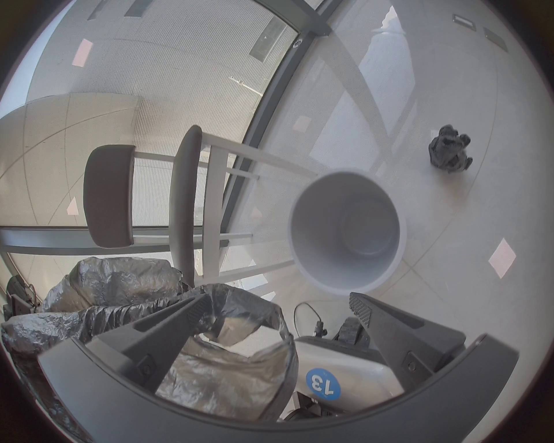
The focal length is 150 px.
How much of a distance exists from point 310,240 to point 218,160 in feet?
0.937

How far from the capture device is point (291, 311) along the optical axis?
637 mm

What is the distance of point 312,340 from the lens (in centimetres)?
32.6

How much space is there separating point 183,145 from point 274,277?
0.669 metres

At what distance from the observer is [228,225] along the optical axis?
1.069 metres

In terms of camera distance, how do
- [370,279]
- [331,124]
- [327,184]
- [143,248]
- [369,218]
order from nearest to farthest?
[370,279], [327,184], [369,218], [331,124], [143,248]

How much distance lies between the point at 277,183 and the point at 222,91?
0.557 meters

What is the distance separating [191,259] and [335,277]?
0.306 metres

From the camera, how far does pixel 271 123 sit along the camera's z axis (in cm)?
72.5

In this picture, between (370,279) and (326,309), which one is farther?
(326,309)

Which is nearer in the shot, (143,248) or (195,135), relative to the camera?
(195,135)

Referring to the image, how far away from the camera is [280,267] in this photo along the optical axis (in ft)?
1.620

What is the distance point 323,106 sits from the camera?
0.499 m

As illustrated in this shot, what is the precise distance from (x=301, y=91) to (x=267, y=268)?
793 mm

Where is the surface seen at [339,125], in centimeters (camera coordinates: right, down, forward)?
(22.9, -35.2, 46.1)

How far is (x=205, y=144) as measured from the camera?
10.47 inches

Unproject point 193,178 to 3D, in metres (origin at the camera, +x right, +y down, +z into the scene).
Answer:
(-0.162, -0.083, 0.260)

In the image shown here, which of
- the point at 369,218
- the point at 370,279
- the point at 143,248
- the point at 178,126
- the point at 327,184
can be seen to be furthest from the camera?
the point at 143,248

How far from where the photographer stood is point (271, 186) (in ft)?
2.413

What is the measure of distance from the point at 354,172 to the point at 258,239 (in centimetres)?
65.8

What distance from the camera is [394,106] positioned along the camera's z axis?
31.3cm

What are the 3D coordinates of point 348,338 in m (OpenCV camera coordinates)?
(0.199, 0.324, 0.318)

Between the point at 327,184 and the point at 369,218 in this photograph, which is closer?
the point at 327,184
